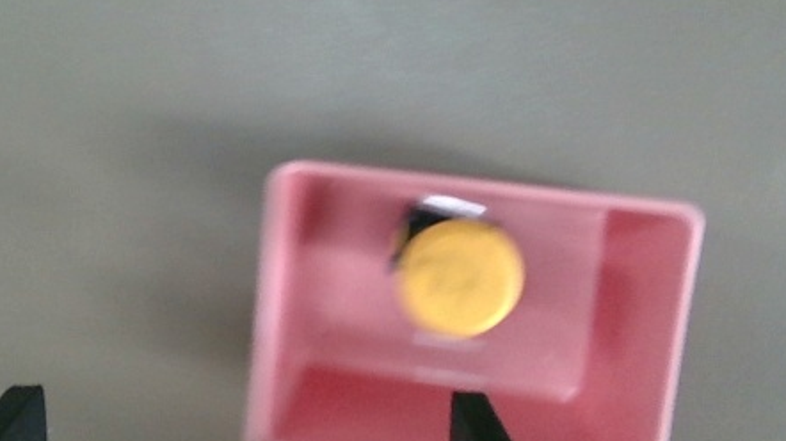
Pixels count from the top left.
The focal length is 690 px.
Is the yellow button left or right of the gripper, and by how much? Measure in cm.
Right: 6 cm
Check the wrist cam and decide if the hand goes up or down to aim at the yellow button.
Up
